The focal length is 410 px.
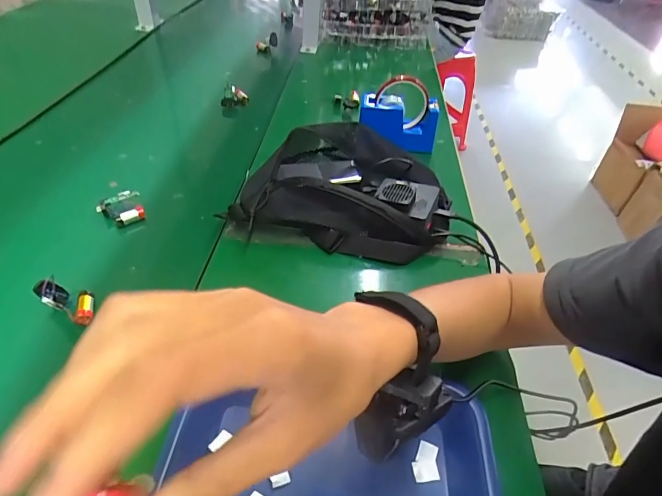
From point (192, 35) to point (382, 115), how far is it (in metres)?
0.775

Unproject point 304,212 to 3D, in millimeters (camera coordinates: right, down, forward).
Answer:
(-35, -46, 534)

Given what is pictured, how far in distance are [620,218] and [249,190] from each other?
1920 mm

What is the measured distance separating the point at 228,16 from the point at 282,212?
89.0 cm

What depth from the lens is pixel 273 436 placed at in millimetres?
162

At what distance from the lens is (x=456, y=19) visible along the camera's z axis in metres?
1.744

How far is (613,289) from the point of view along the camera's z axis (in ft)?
0.886

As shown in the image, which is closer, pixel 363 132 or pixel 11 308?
pixel 11 308

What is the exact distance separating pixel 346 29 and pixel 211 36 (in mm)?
369

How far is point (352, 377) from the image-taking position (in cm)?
18.4

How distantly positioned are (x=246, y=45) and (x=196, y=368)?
3.849 feet

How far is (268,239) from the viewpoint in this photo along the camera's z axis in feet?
1.754

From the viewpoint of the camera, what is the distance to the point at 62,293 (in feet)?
1.461

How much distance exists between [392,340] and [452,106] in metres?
2.228

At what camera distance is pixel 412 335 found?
0.235m

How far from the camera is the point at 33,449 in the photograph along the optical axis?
12.2 centimetres

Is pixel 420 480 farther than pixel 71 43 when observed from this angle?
No

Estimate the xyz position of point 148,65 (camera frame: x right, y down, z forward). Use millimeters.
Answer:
(-512, -513, 1164)

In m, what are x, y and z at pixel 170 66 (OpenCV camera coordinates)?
(-0.451, -0.511, 1.169)

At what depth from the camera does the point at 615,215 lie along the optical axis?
6.104 ft

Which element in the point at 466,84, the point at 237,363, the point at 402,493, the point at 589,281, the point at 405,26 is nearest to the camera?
the point at 237,363

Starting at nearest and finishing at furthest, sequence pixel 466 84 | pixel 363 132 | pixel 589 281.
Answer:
pixel 589 281 → pixel 363 132 → pixel 466 84

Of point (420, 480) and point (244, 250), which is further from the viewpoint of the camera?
point (244, 250)
